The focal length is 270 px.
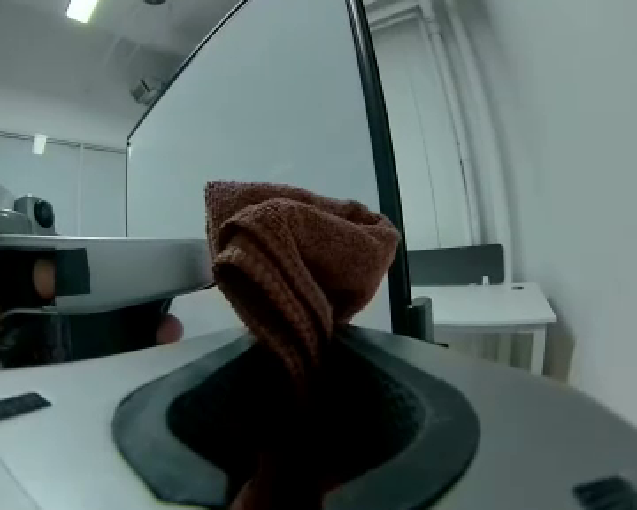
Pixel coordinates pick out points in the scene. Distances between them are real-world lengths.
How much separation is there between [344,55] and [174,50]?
3588 mm

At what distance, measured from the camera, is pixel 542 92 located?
1118 millimetres

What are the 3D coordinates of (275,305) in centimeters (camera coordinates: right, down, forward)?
(-1.3, 1.6, 8.4)

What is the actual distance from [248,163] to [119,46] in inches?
147.87

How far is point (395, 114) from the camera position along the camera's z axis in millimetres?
1819

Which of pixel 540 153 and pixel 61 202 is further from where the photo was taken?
pixel 61 202

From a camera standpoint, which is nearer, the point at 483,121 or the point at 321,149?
the point at 321,149

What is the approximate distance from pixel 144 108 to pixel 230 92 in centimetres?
346.2

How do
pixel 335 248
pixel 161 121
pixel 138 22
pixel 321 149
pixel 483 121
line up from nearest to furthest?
pixel 335 248 < pixel 321 149 < pixel 161 121 < pixel 483 121 < pixel 138 22

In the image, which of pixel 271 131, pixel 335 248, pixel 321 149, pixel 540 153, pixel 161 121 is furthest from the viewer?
pixel 540 153

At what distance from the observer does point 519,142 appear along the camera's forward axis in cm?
145.1

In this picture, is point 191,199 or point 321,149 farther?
point 191,199

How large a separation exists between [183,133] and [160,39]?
10.088ft

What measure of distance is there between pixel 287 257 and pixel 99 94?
3834mm

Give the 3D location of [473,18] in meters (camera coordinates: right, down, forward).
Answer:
(1.227, -1.689, 1.369)

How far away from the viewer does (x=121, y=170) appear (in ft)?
8.450

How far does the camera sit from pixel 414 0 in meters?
1.303

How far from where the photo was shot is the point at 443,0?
50.25 inches

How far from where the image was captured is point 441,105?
1629 mm

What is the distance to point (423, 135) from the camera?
1.743m

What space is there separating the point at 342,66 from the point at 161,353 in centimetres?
34.2

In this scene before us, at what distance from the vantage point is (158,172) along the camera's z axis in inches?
28.64

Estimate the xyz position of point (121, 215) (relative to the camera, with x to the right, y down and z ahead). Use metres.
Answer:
(-2.251, -0.363, 2.599)
